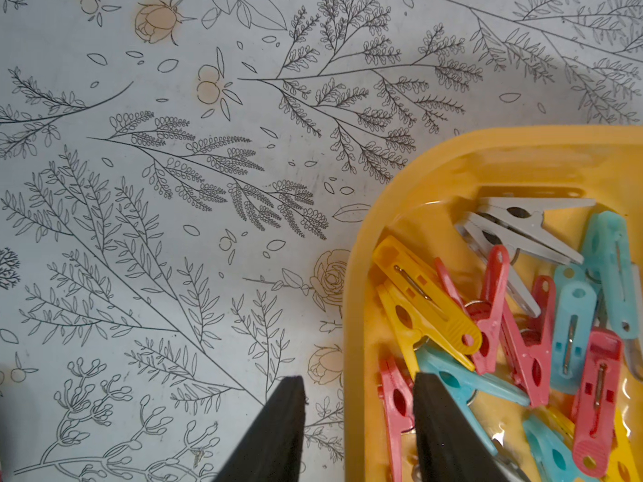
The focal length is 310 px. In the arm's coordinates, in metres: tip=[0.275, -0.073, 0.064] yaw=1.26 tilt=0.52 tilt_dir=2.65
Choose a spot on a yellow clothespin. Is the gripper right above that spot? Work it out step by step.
Yellow clothespin: pixel (620, 461)
Going straight down, the gripper lands at: (355, 387)
Offset right in the picture: about 0.132 m
Offset up in the picture: about -0.061 m
Picture right, in the arm's axes = (cos(yaw), sin(yaw)) = (cos(1.26), sin(1.26)) = (0.306, 0.952)
Picture up, in the arm's axes = (-sin(yaw), cos(yaw)) = (-0.952, 0.306)
Move = offset right * picture right + offset up * picture up = 0.132 * (0.306, 0.952) + (-0.061) * (-0.952, 0.306) = (0.098, 0.107) m
Target = tip + move = (0.275, -0.073) + (0.098, 0.107) = (0.373, 0.034) m
Length of the move = sqrt(0.098^2 + 0.107^2) = 0.145 m
Lined up (within 0.02 m)? 0.145 >= 0.02, so no
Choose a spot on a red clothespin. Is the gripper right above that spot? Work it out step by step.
Red clothespin: pixel (528, 349)
Going straight down, the gripper lands at: (355, 387)
Offset right in the picture: about 0.084 m
Offset up in the picture: about -0.008 m (as if seen from straight overhead; perspective puts the point's pixel above the landing spot)
Picture right, in the arm's axes = (cos(yaw), sin(yaw)) = (cos(1.26), sin(1.26)) = (0.306, 0.952)
Picture up, in the arm's axes = (-sin(yaw), cos(yaw)) = (-0.952, 0.306)
Move = offset right * picture right + offset up * picture up = 0.084 * (0.306, 0.952) + (-0.008) * (-0.952, 0.306) = (0.033, 0.078) m
Target = tip + move = (0.275, -0.073) + (0.033, 0.078) = (0.308, 0.005) m
Length of the move = sqrt(0.033^2 + 0.078^2) = 0.085 m
Lined up (within 0.02 m)? 0.085 >= 0.02, so no
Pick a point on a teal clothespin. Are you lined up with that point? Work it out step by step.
Teal clothespin: pixel (461, 381)
Going straight down, the gripper lands at: (355, 387)
Offset right in the picture: about 0.053 m
Offset up in the picture: about -0.022 m
Picture right, in the arm's axes = (cos(yaw), sin(yaw)) = (cos(1.26), sin(1.26)) = (0.306, 0.952)
Picture up, in the arm's axes = (-sin(yaw), cos(yaw)) = (-0.952, 0.306)
Move = offset right * picture right + offset up * picture up = 0.053 * (0.306, 0.952) + (-0.022) * (-0.952, 0.306) = (0.037, 0.044) m
Target = tip + move = (0.275, -0.073) + (0.037, 0.044) = (0.312, -0.029) m
Length of the move = sqrt(0.037^2 + 0.044^2) = 0.057 m
Lined up (within 0.02 m)? 0.057 >= 0.02, so no
